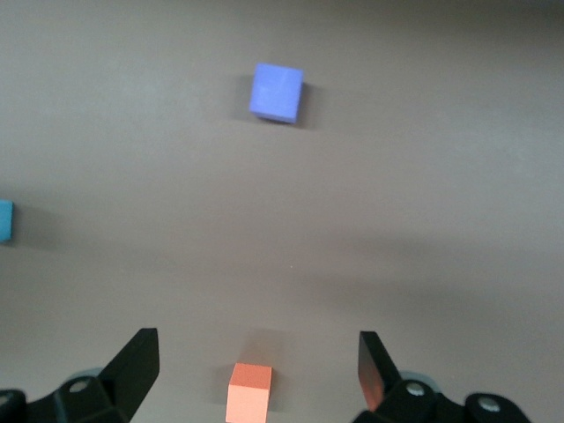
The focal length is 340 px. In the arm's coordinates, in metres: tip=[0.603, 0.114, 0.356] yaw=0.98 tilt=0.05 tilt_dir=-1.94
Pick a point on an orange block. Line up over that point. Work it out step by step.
Orange block: pixel (250, 392)
Going straight down, the gripper lands at: (286, 222)
Error right in the picture ≈ -0.054 m
Error up in the picture ≈ -0.243 m
Picture right, in the arm's axes = (cos(yaw), sin(yaw)) = (cos(0.98), sin(0.98)) = (0.557, 0.830)
Picture up, in the arm's axes = (-sin(yaw), cos(yaw)) = (-0.830, 0.557)
Move = error right × picture right + error up × picture up = -0.054 × (0.557, 0.830) + (-0.243) × (-0.830, 0.557) = (0.172, -0.180) m
New position = tip + move = (0.603, 0.114) + (0.172, -0.180) = (0.775, -0.066) m
Distance to move = √(0.172² + (-0.180)²) = 0.249 m
Lined up already (within 0.02 m)? 0.249 ≥ 0.02, so no
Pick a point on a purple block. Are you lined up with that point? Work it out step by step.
Purple block: pixel (276, 92)
Going straight down, the gripper lands at: (286, 222)
Error right in the picture ≈ -0.009 m
Error up in the picture ≈ 0.177 m
Picture right, in the arm's axes = (cos(yaw), sin(yaw)) = (cos(0.98), sin(0.98)) = (0.557, 0.830)
Picture up, in the arm's axes = (-sin(yaw), cos(yaw)) = (-0.830, 0.557)
Move = error right × picture right + error up × picture up = -0.009 × (0.557, 0.830) + 0.177 × (-0.830, 0.557) = (-0.152, 0.091) m
New position = tip + move = (0.603, 0.114) + (-0.152, 0.091) = (0.451, 0.205) m
Distance to move = √((-0.152)² + 0.091²) = 0.177 m
Lined up (within 0.02 m)? 0.177 ≥ 0.02, so no
